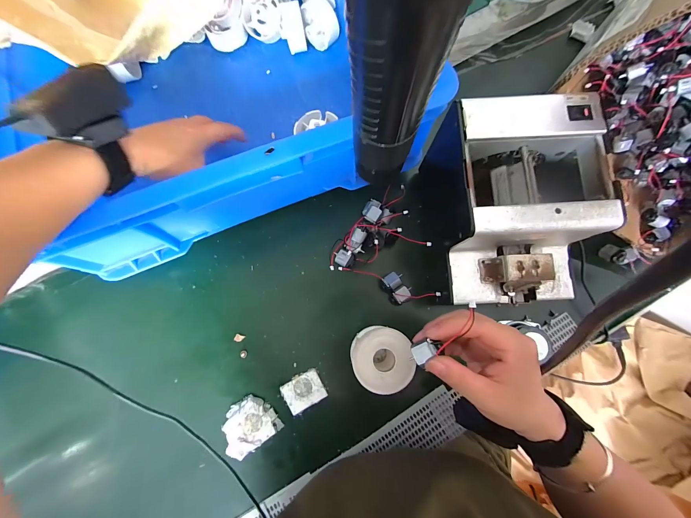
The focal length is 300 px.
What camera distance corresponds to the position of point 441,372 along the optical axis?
21.7 centimetres

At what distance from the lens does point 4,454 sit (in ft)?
1.068

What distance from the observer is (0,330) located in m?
0.348

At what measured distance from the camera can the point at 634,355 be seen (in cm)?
71.1

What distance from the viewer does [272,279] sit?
0.375 metres

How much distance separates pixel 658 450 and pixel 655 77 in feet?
2.492

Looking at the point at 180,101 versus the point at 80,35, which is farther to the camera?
the point at 180,101

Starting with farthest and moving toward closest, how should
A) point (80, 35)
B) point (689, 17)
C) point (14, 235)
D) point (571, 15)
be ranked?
point (571, 15) → point (689, 17) → point (80, 35) → point (14, 235)

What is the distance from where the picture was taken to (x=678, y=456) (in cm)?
62.5

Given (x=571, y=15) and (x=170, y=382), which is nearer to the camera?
(x=170, y=382)

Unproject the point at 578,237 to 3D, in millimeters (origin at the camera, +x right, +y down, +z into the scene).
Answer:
(223, -21, 284)

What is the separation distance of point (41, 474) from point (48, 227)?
0.323m

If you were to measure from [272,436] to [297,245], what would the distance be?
0.228 metres

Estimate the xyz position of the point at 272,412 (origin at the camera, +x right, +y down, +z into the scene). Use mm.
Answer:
(-86, 180, 346)

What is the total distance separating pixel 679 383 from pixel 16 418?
1.205m

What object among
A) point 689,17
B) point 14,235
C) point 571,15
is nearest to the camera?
point 14,235

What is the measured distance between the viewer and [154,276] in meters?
0.370

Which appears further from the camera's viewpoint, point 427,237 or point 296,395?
point 427,237

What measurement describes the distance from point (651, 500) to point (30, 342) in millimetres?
656

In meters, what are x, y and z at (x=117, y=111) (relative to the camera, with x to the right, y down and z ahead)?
(-0.172, -0.111, 0.222)

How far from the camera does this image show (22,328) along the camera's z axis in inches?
14.04

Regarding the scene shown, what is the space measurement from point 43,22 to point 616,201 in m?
0.533

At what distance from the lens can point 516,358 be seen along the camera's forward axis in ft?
0.678
